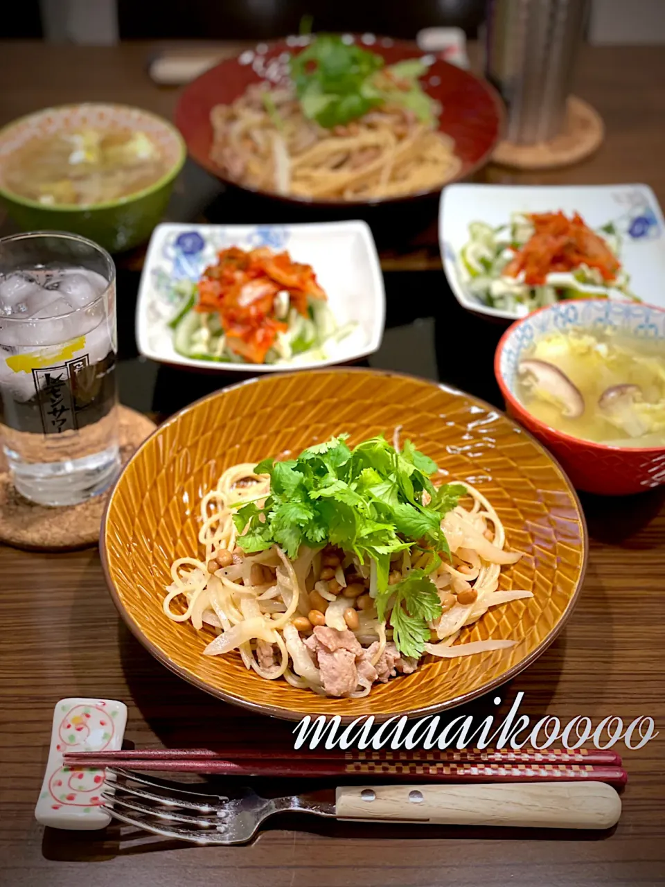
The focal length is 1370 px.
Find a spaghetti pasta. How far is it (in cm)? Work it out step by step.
Pixel: (325, 592)
Edge pixels: (166, 594), (530, 594)
Size in pixels = 530 − 166 = 364 px
Real size ≈ 15.8 cm
Depth = focal length × real size ÷ size in pixels = 1370 × 15.8 ÷ 364 = 59.5 cm
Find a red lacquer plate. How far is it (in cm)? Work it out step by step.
Pixel: (439, 82)
Edge pixels: (178, 103), (503, 113)
Size in pixels = √((503 − 178)² + (113 − 103)²) = 325 px
Real size ≈ 23.6 cm
Depth = focal length × real size ÷ size in pixels = 1370 × 23.6 ÷ 325 = 99.5 cm
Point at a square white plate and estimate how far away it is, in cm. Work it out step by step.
Pixel: (303, 244)
Edge pixels: (140, 285), (382, 282)
Size in pixels = √((382 − 140)² + (285 − 282)²) = 242 px
Real size ≈ 14.4 cm
Depth = focal length × real size ÷ size in pixels = 1370 × 14.4 ÷ 242 = 81.5 cm
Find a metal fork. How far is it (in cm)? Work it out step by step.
Pixel: (357, 804)
Edge pixels: (104, 807), (619, 804)
Size in pixels = √((619 − 104)² + (807 − 804)²) = 515 px
Real size ≈ 20.4 cm
Depth = focal length × real size ÷ size in pixels = 1370 × 20.4 ÷ 515 = 54.3 cm
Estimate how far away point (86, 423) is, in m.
0.663
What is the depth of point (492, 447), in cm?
66.1
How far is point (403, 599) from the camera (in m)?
0.590
